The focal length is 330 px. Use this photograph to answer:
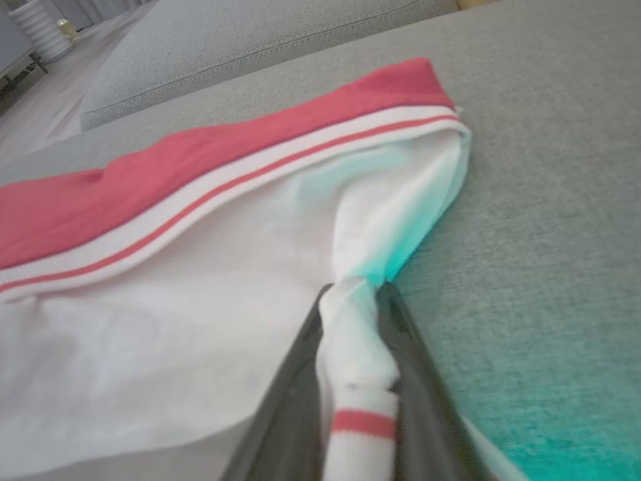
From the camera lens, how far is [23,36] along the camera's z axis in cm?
242.8

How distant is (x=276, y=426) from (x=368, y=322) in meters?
0.03

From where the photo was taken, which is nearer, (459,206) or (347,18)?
(459,206)

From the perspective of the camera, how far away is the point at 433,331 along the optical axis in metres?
0.09

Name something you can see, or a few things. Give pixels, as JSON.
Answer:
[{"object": "garment", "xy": [127, 200]}]

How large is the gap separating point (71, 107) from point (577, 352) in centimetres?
226.0

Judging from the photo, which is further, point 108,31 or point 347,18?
point 108,31

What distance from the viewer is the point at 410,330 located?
0.08 metres

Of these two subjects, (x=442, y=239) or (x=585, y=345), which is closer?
(x=585, y=345)

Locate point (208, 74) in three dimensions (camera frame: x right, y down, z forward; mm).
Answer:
(-138, -206, 441)

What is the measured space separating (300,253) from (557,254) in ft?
0.26

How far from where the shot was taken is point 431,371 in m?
0.07

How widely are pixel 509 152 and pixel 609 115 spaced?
0.134 feet

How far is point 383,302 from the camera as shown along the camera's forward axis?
0.09 metres

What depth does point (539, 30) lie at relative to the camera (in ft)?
0.56

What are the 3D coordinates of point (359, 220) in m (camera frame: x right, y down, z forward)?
(0.012, -0.006, 0.105)

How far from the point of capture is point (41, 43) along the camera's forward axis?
105.78 inches

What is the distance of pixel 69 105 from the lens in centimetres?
181.3
